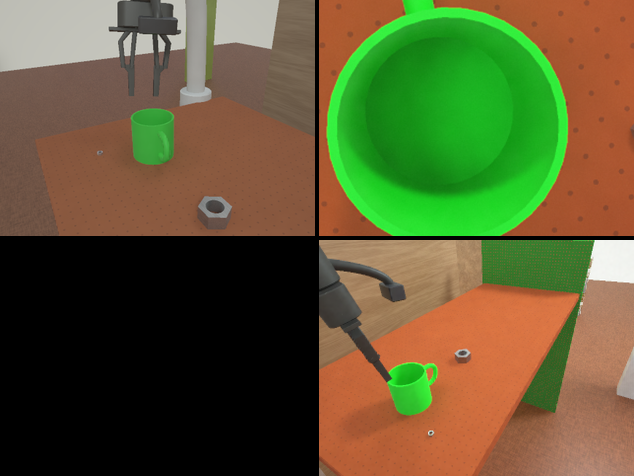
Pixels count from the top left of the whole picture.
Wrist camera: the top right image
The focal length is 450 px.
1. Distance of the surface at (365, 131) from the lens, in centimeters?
20 centimeters
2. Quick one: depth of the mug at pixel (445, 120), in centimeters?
21 centimeters
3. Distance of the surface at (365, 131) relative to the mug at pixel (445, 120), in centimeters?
4 centimeters
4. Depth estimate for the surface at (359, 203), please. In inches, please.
6 inches
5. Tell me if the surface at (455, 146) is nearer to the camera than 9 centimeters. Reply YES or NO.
NO
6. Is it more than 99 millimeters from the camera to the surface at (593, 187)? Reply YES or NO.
YES
